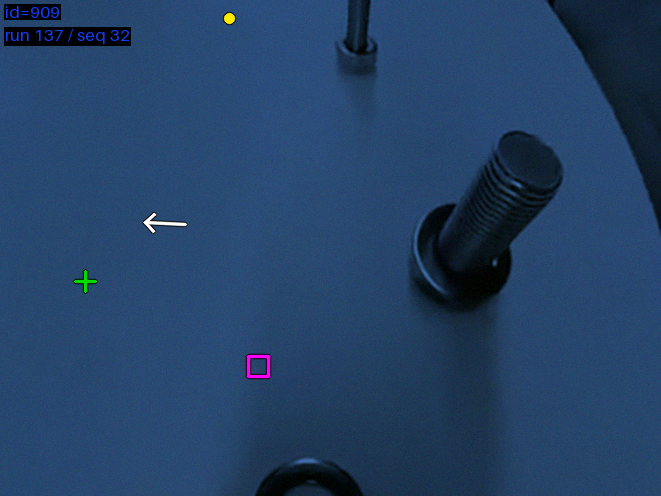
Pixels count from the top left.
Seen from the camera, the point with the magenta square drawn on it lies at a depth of 14 centimeters.
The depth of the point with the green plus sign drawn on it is 15 centimeters.
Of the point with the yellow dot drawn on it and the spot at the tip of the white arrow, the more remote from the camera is the point with the yellow dot drawn on it.
